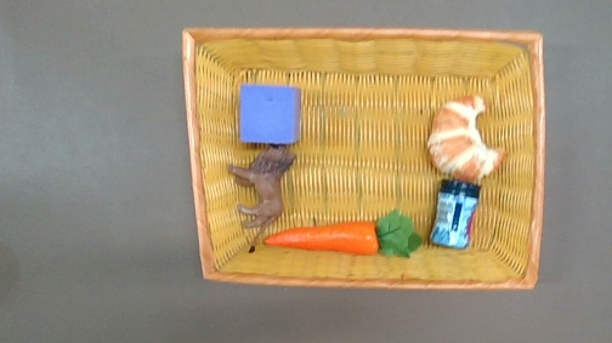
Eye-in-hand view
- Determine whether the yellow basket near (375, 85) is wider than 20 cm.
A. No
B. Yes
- B. Yes
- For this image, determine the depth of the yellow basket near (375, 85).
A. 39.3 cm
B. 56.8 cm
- B. 56.8 cm
